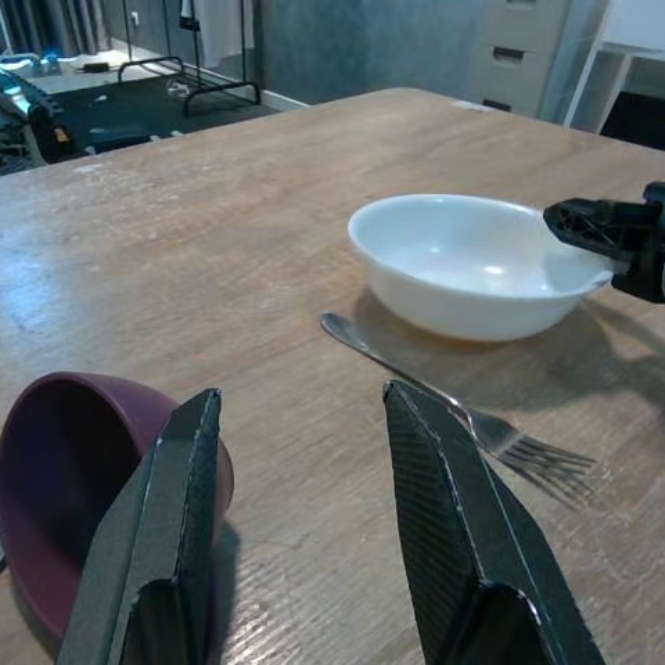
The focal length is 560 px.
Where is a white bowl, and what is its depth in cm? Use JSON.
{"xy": [464, 266], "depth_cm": 40.2}
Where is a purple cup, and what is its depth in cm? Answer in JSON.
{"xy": [79, 464], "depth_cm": 24.3}
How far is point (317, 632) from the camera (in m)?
0.21
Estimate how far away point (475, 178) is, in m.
0.58
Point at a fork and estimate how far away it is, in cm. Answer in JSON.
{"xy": [557, 470], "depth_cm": 27.3}
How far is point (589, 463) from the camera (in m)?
0.28
